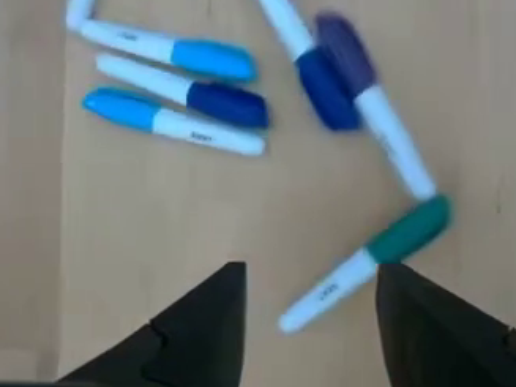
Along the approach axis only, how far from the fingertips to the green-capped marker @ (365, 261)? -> Approximately 9.3 cm.
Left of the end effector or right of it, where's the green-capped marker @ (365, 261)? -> Easy: right.
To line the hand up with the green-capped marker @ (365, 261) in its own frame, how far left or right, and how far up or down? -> You'd move 3.0 cm to the right and 4.0 cm down.
